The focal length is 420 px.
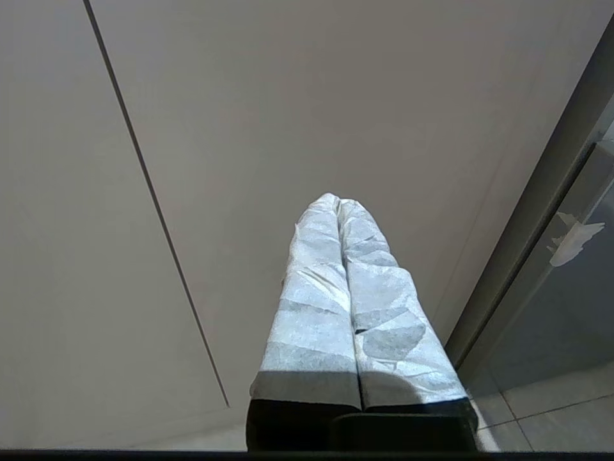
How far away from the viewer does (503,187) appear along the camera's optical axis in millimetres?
629

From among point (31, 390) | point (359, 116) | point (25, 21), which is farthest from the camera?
point (31, 390)

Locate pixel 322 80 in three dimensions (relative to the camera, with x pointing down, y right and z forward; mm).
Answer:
(-159, 16, 445)

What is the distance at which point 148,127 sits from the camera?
0.437 m

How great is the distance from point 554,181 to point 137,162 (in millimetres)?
569

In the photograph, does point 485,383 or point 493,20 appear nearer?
point 493,20

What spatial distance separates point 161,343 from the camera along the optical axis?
2.328 ft

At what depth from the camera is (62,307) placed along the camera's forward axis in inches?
23.47

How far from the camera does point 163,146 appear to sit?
45.6cm

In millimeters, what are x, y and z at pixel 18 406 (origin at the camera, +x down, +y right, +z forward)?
(330, -538, 756)

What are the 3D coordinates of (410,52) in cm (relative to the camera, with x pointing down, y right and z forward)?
(-19.0, 11.0, 44.6)

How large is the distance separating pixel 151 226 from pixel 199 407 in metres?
0.550

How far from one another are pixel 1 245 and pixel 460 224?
64.2 cm

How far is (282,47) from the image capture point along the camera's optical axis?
41.2cm

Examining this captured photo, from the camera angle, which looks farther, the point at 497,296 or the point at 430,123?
the point at 497,296

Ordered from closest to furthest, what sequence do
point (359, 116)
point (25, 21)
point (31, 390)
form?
point (25, 21) → point (359, 116) → point (31, 390)

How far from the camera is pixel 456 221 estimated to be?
2.154 ft

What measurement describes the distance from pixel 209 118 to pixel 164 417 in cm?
73.6

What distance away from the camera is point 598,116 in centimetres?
53.9

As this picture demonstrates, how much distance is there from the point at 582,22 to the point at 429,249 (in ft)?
1.190

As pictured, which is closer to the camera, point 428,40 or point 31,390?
point 428,40

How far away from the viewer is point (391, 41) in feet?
1.420

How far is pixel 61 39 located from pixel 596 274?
0.801m
